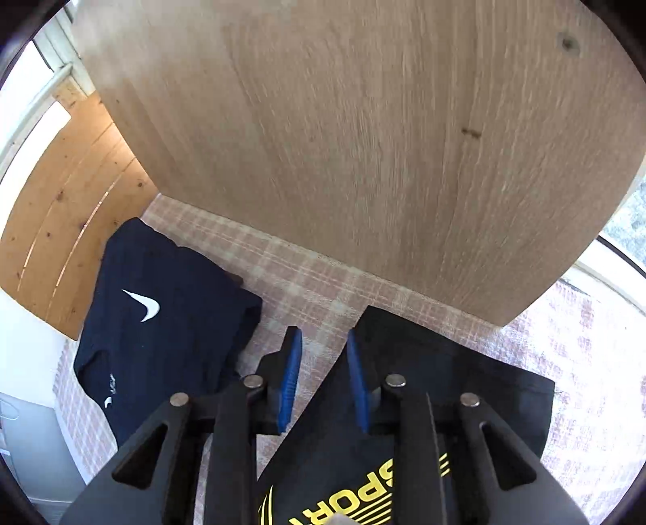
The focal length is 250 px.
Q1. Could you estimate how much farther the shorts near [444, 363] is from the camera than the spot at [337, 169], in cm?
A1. 3 cm

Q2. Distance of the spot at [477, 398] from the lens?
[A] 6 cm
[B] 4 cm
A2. A

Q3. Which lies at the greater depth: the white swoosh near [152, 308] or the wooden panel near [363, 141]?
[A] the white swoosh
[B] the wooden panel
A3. A

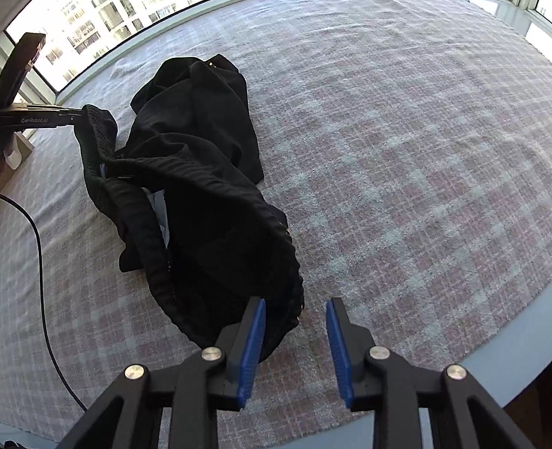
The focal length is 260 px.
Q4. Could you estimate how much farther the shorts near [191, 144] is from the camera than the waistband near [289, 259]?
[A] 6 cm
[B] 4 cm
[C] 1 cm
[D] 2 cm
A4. B

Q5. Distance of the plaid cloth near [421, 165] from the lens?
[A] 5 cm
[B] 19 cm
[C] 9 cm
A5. B

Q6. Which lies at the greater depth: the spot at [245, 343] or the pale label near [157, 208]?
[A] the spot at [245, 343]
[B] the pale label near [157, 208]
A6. B

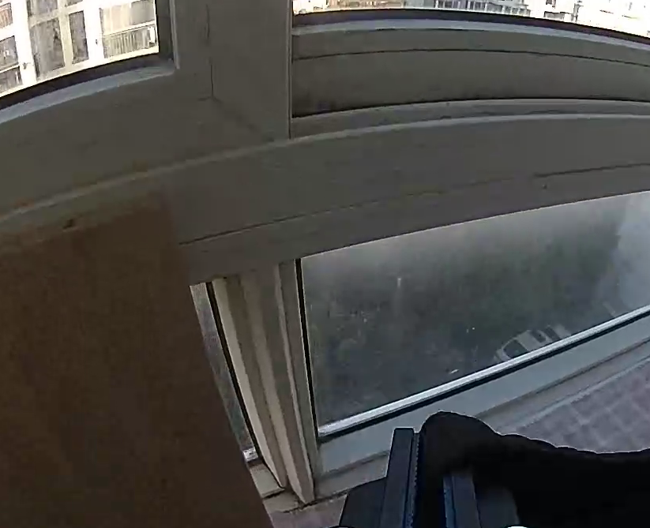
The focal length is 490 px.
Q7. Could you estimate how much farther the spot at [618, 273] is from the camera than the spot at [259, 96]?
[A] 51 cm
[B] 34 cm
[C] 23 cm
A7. B

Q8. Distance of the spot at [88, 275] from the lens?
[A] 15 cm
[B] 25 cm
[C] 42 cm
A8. B

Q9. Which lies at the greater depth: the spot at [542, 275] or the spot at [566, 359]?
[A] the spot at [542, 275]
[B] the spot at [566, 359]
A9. B

